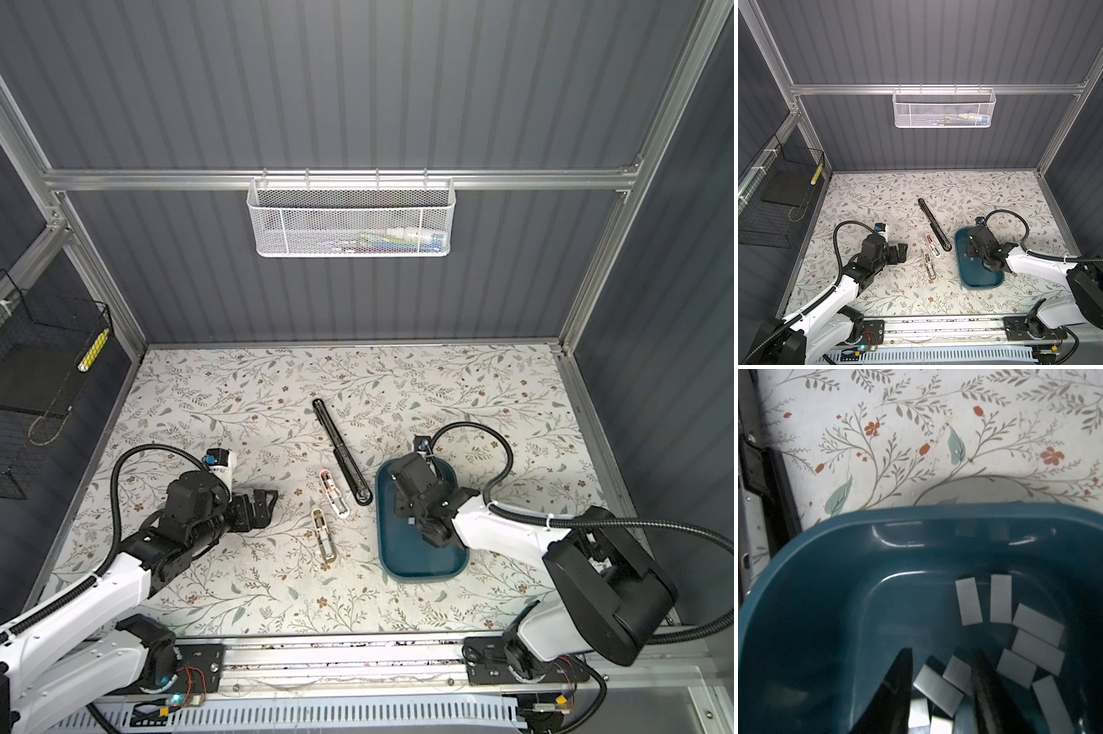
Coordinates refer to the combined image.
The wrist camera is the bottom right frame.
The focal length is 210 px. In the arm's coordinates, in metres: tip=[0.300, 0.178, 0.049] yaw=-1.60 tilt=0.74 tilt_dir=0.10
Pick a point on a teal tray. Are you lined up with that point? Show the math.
Teal tray: at (945, 511)
Going straight down, the gripper lands at: (947, 644)
Offset right in the picture ≈ 0.005 m
Offset up in the picture ≈ 0.054 m
Picture right, in the arm's axes = (cos(yaw), sin(yaw)) = (cos(-1.60), sin(-1.60)) = (-0.029, -1.000)
Picture up, in the arm's axes = (-sin(yaw), cos(yaw)) = (1.000, -0.029)
Move = offset right × picture right + offset up × picture up = 0.005 × (-0.029, -1.000) + 0.054 × (1.000, -0.029) = (0.054, -0.007) m
New position = tip + move = (0.300, 0.178) + (0.054, -0.007) = (0.354, 0.171) m
Length of the move = √(0.054² + (-0.007)²) = 0.054 m
Lined up (within 0.02 m)? 0.054 ≥ 0.02, so no
